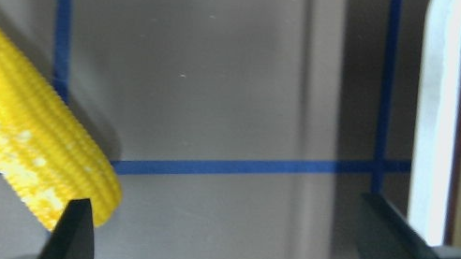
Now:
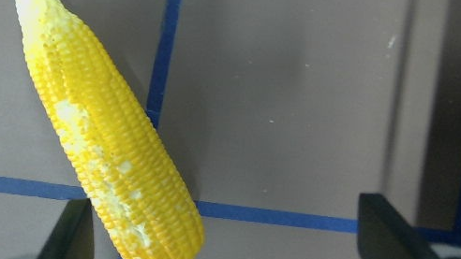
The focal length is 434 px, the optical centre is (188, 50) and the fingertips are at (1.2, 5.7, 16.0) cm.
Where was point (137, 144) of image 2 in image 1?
[35, 113]
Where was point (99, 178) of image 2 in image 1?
[1, 149]
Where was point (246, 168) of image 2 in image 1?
[164, 124]
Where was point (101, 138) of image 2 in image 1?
out of view
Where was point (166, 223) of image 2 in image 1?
[75, 184]
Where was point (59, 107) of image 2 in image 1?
out of view
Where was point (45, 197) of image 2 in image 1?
out of view
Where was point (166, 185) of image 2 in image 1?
[72, 149]
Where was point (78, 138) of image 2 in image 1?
out of view
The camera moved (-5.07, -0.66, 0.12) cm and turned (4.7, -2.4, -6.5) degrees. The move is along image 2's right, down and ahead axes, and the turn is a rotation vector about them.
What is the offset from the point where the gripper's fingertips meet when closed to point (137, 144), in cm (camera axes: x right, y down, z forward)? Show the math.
In image 1: (35, 113)
Lens distortion: small
Without the rotation = (35, 113) rotated by (-4.7, 2.4, 6.5) degrees = (45, 132)
Parallax in x = 45 - 137 = -92 px
Pixels from centre = 45 - 188 = -143 px
Depth = (focal length * move right - pixels from centre * move ahead) / parallax = (434 * (-5.07) - (-143) * 0.12) / (-92) = (-2200.38 - (-17.16)) / (-92) = -2183.22 / (-92) = 23.7 cm
Right of the camera = (x - centre x) * depth / focal length = (137 - 188) * 23.7 / 434 = -2.8 cm
Down from the camera = (y - centre y) * depth / focal length = (144 - 50) * 23.7 / 434 = 5.1 cm
From the fingertips = (right, down, depth) - fingertips = (-2.8, 5.1, 23.7) - (1.2, 5.7, 16.0) = (-4.0, -0.6, 7.7) cm
Between the fingers? no
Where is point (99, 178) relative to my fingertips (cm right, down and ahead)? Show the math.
In image 1: (1, 149)
Lens distortion: small
Without the rotation = (1, 149) rotated by (-4.7, 2.4, 6.5) degrees = (7, 164)
Parallax in x = 7 - 99 = -92 px
Pixels from centre = 7 - 188 = -181 px
Depth = (focal length * move right - pixels from centre * move ahead) / parallax = (434 * (-5.07) - (-181) * 0.12) / (-92) = (-2200.38 - (-21.72)) / (-92) = -2178.66 / (-92) = 23.7 cm
Right of the camera = (x - centre x) * depth / focal length = (99 - 188) * 23.7 / 434 = -4.9 cm
Down from the camera = (y - centre y) * depth / focal length = (178 - 50) * 23.7 / 434 = 7.0 cm
From the fingertips = (right, down, depth) - fingertips = (-4.9, 7.0, 23.7) - (1.2, 5.7, 16.0) = (-6.1, 1.3, 7.7) cm
Between the fingers? no
